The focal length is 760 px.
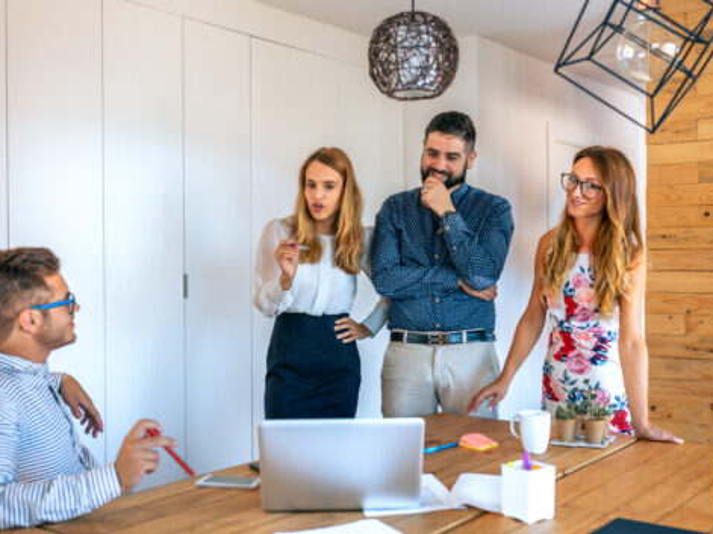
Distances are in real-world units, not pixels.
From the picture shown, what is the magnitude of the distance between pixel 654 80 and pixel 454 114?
1024 millimetres

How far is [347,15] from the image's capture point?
418cm

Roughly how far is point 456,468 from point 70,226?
2.14 metres

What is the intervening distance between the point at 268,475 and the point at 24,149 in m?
2.18

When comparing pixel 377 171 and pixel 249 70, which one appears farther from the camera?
pixel 377 171

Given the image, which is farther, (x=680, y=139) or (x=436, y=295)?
(x=680, y=139)

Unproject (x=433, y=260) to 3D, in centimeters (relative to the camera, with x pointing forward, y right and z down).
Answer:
(278, 28, -2)

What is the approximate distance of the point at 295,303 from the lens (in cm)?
270

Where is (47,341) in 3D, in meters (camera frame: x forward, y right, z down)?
(1.70, -0.69, 0.16)

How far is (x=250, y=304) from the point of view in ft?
12.9

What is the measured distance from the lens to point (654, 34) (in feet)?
5.51

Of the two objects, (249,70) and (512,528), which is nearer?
(512,528)

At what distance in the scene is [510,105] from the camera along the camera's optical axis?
4943 millimetres

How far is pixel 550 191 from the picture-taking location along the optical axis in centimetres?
543

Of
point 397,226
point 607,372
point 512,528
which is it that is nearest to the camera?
point 512,528

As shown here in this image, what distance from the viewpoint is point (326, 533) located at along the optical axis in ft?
4.39

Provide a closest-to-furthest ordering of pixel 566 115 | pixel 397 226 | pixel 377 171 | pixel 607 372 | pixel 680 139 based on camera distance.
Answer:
1. pixel 607 372
2. pixel 397 226
3. pixel 680 139
4. pixel 377 171
5. pixel 566 115

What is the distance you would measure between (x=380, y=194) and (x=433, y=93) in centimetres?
230

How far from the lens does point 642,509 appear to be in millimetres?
1437

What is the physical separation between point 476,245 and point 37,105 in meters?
1.86

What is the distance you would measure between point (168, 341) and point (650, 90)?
2.75 m

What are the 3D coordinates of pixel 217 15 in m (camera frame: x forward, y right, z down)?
(3.76, -0.69, -1.24)

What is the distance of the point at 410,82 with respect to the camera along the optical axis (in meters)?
2.30
